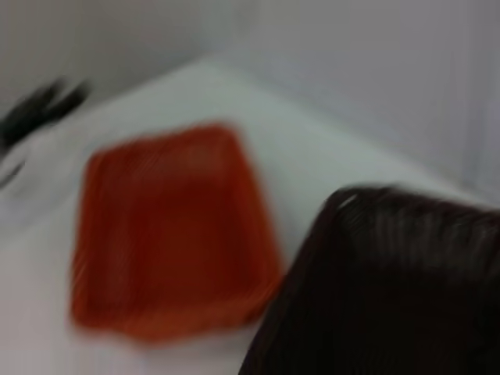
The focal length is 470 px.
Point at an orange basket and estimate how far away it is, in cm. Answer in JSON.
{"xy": [168, 230], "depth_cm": 61.9}
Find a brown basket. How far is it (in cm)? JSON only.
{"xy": [391, 290], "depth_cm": 49.9}
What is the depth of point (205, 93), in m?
0.888
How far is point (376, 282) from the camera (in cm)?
50.8
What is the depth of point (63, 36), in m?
0.930
